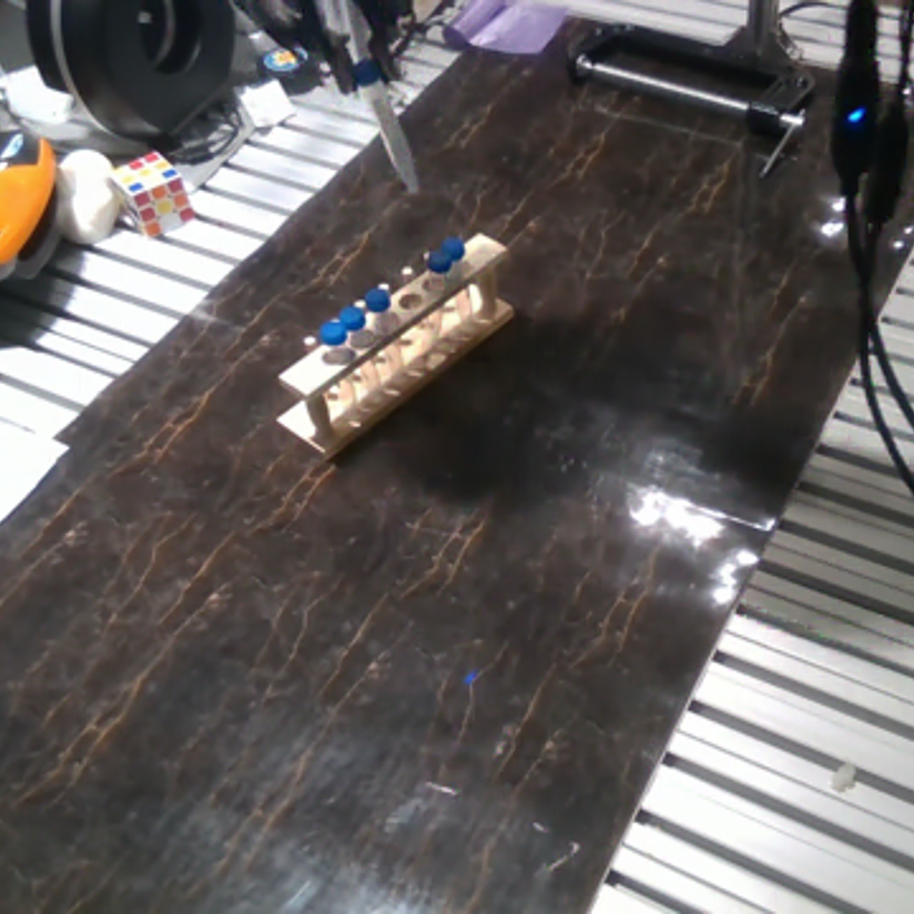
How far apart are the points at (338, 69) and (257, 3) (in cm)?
6.8
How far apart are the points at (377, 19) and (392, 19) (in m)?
0.010
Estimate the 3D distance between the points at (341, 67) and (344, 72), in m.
0.005
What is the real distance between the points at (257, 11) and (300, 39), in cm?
3.4
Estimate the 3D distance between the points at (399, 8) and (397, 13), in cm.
0.4
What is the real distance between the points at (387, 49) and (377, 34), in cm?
1.6
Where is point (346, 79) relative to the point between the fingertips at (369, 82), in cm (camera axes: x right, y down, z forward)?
-1.5, 0.0, -0.5
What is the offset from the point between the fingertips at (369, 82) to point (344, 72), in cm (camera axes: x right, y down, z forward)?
-1.6, -0.5, -0.8
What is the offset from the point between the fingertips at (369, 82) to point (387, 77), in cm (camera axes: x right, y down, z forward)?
1.5, 0.1, -1.4
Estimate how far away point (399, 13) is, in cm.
78.0
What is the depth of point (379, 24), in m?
0.785
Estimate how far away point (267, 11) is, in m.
0.773
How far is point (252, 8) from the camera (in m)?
0.770
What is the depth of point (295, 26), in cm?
79.3
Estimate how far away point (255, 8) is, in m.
0.770
